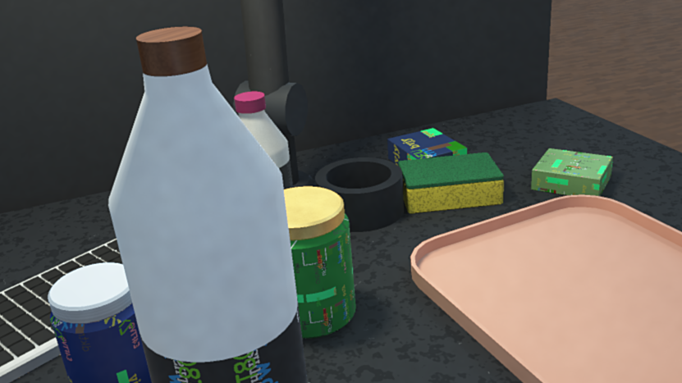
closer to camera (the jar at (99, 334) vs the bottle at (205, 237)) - The bottle.
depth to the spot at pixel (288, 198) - 611 mm.
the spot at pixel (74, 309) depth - 511 mm.
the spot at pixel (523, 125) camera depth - 1040 mm.
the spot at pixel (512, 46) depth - 1123 mm.
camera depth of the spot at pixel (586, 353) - 566 mm.
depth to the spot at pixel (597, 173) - 811 mm.
